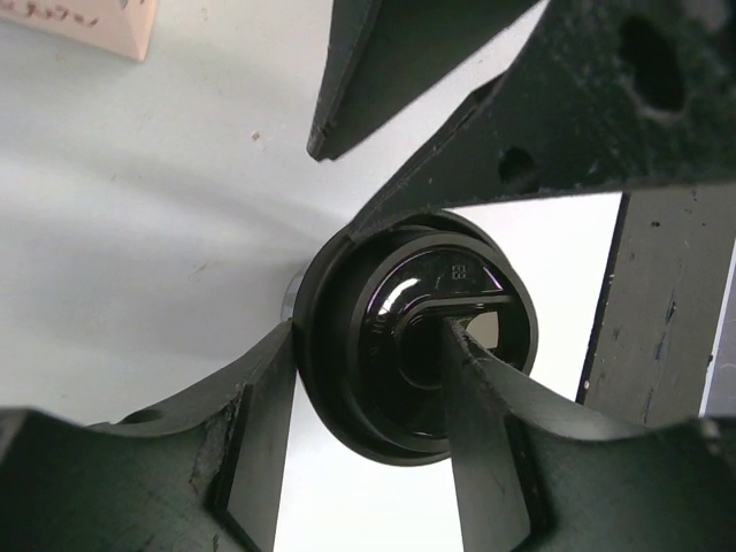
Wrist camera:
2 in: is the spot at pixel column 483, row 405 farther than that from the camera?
yes
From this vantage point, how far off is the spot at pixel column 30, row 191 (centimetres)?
I'd say 18.7 cm.
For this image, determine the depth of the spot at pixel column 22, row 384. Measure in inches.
It's 7.4 in away.
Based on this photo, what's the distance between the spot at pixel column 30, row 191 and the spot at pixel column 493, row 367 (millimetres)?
It comes to 200 mm.
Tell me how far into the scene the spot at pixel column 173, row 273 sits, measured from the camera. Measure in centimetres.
Approximately 20.9 cm.
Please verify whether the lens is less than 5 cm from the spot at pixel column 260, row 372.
no
